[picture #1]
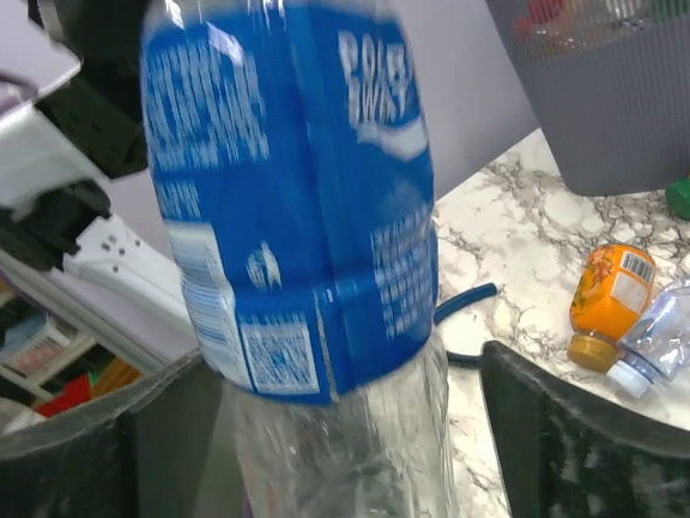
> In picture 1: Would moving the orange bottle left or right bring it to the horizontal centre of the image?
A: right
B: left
B
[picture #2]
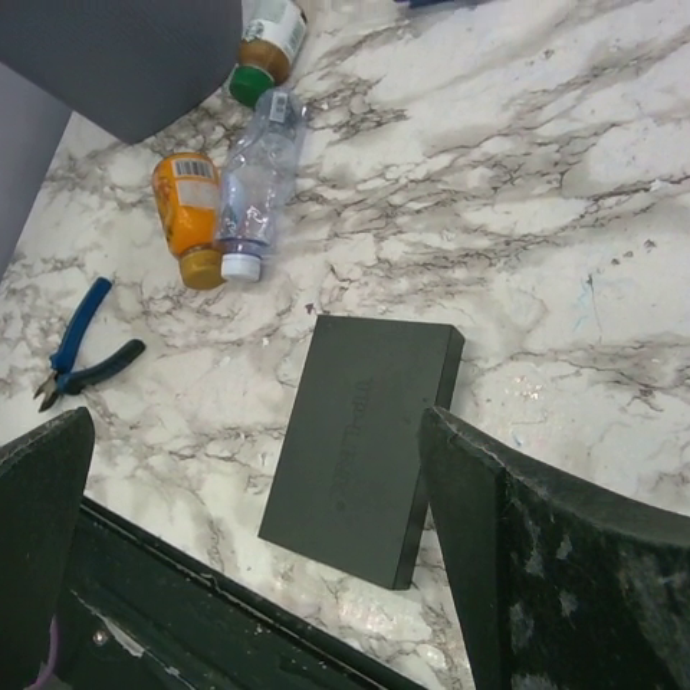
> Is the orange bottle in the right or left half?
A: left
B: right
A
